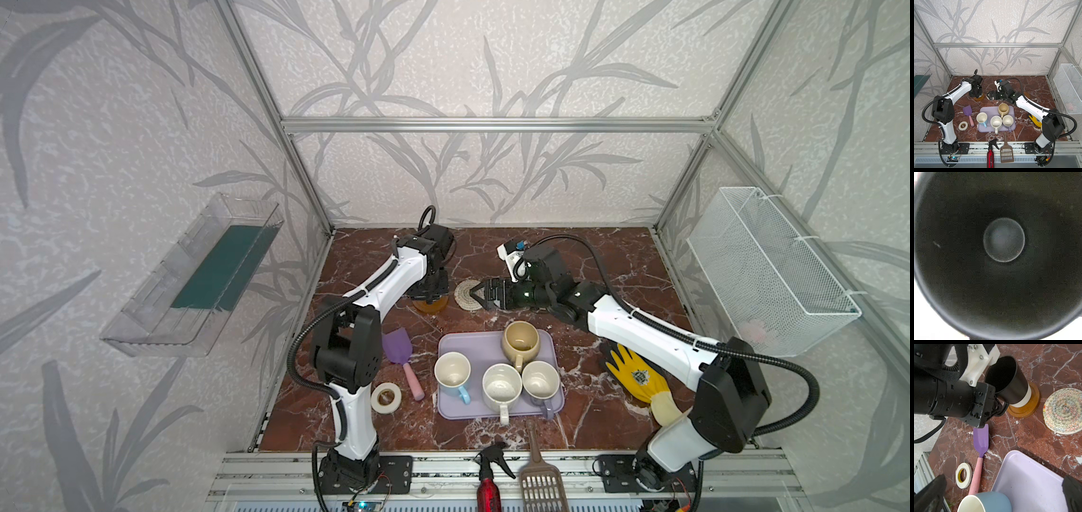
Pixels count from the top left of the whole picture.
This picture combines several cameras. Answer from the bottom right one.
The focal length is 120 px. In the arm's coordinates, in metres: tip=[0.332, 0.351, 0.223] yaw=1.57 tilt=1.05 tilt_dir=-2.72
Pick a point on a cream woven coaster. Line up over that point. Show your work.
Cream woven coaster: at (1067, 411)
Spot straight below the gripper: (1057, 475)
Gap right in the picture ≈ 0.046 m
Gap up in the picture ≈ 0.125 m
Picture right, in the arm's axes = (cos(yaw), sin(yaw)) = (cos(1.57), sin(1.57)) = (0.001, 1.000)
Picture up, in the arm's axes = (-sin(yaw), cos(yaw)) = (-1.000, 0.001)
Move = gap right × picture right + gap up × picture up = 0.046 × (0.001, 1.000) + 0.125 × (-1.000, 0.001) = (-0.125, 0.046) m
Goal = tip + move = (0.332, 0.351) + (-0.125, 0.046) = (0.207, 0.397) m
Length of the move = √((-0.125)² + 0.046²) = 0.133 m
Lined up already (within 0.02 m)? 0.133 ≥ 0.02, so no
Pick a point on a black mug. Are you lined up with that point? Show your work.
Black mug: at (1011, 383)
Spot straight below the gripper: (1057, 475)
Gap right in the picture ≈ -0.032 m
Gap up in the picture ≈ 0.157 m
Picture right, in the arm's axes = (cos(yaw), sin(yaw)) = (cos(1.57), sin(1.57)) = (0.001, 1.000)
Picture up, in the arm's axes = (-sin(yaw), cos(yaw)) = (-1.000, 0.001)
Move = gap right × picture right + gap up × picture up = -0.032 × (0.001, 1.000) + 0.157 × (-1.000, 0.001) = (-0.157, -0.032) m
Goal = tip + move = (0.332, 0.351) + (-0.157, -0.032) = (0.175, 0.319) m
Length of the move = √((-0.157)² + (-0.032)²) = 0.160 m
Lined up (within 0.02 m)? 0.160 ≥ 0.02, so no
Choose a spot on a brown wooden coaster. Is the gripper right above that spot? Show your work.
Brown wooden coaster: at (1031, 403)
Spot straight below the gripper: (1057, 475)
Gap right in the picture ≈ -0.034 m
Gap up in the picture ≈ 0.166 m
Picture right, in the arm's axes = (cos(yaw), sin(yaw)) = (cos(1.57), sin(1.57)) = (0.001, 1.000)
Picture up, in the arm's axes = (-sin(yaw), cos(yaw)) = (-1.000, 0.001)
Move = gap right × picture right + gap up × picture up = -0.034 × (0.001, 1.000) + 0.166 × (-1.000, 0.001) = (-0.166, -0.034) m
Goal = tip + move = (0.332, 0.351) + (-0.166, -0.034) = (0.166, 0.317) m
Length of the move = √((-0.166)² + (-0.034)²) = 0.169 m
Lined up (within 0.02 m)? 0.169 ≥ 0.02, so no
